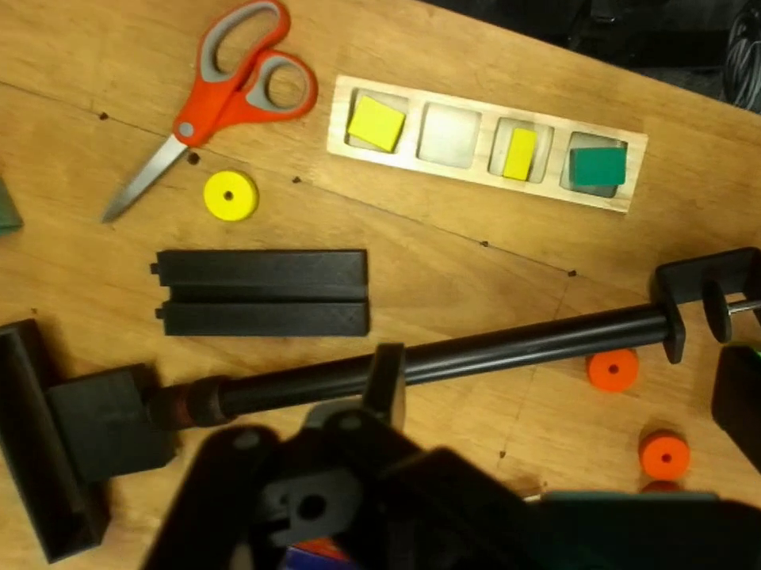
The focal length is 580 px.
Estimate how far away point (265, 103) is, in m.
0.404
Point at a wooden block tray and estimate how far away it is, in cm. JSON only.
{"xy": [446, 165], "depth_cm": 40.6}
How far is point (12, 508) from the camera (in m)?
0.498
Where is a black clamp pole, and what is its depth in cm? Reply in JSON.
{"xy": [530, 348], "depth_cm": 40.1}
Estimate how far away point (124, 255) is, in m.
0.442
